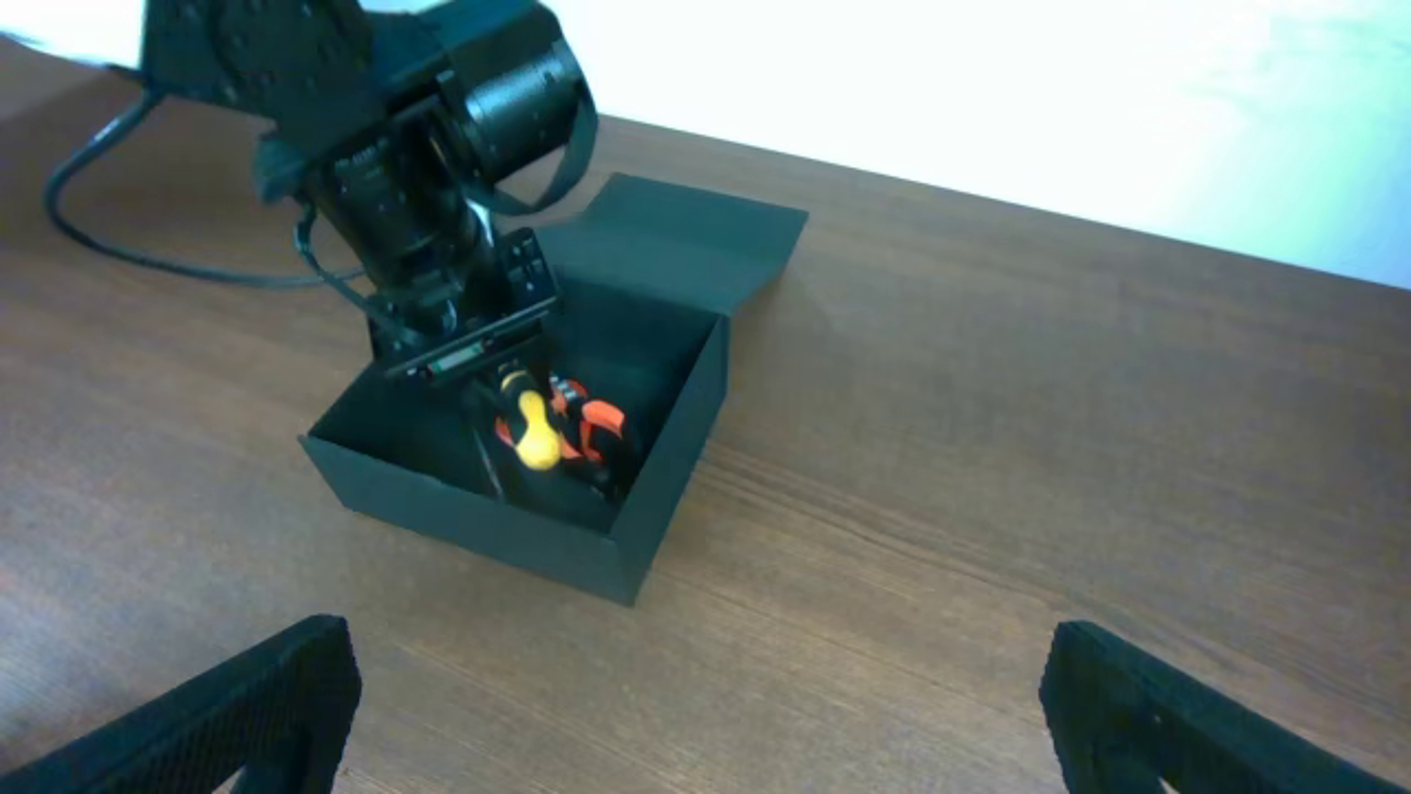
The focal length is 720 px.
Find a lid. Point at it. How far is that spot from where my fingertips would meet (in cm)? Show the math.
Where the fingertips would meet: pixel (697, 657), depth: about 9.5 cm
Lid: pixel (677, 243), depth: about 65.3 cm
Ahead = object depth - fingertip depth = 65.3 - 9.5 = 55.8 cm
Right of the fingertips: about -1.9 cm
Down from the fingertips: about -17.2 cm
Total distance = sqrt(ahead^2 + right^2 + down^2) = sqrt(55.8^2 + (-1.9)^2 + (-17.2)^2) = 58.4 cm
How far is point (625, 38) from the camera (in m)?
0.74
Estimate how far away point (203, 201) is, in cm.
70.1
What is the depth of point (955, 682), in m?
0.40
